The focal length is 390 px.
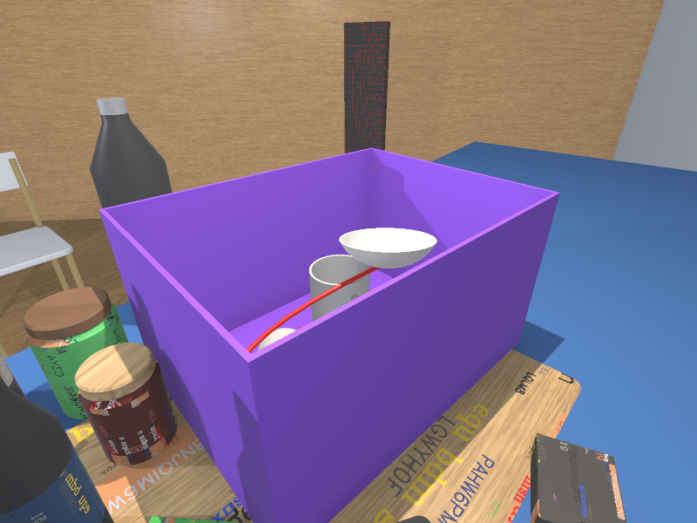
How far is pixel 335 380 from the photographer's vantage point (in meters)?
0.272

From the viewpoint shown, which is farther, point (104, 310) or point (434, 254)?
point (434, 254)

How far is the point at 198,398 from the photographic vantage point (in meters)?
0.344

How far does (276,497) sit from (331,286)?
0.796 feet

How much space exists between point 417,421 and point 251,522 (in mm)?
179

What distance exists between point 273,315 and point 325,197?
198 mm

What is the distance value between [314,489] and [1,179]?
2.351 metres

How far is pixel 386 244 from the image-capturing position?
50.1 cm

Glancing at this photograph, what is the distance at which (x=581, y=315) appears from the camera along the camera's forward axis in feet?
1.992

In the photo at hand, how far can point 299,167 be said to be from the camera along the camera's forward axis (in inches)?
21.59

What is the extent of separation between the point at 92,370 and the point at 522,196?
49.4 centimetres

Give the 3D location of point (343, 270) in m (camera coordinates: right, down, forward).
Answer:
(-0.007, 0.013, 0.548)

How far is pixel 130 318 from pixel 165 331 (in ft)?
0.996

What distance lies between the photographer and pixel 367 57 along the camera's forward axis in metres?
2.331

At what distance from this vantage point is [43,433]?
253 millimetres

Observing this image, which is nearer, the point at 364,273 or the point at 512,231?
the point at 512,231

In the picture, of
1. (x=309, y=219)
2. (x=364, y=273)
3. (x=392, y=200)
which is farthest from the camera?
(x=392, y=200)

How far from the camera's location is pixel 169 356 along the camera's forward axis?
0.380m

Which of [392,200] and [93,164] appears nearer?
[93,164]

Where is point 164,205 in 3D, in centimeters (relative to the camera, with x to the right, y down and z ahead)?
(-20.8, -6.3, 44.0)

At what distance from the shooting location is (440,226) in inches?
22.89

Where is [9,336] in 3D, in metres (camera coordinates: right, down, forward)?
(-1.730, 0.384, 1.992)

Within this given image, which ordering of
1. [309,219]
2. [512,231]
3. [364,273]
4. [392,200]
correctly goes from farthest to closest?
[392,200] > [309,219] > [364,273] > [512,231]
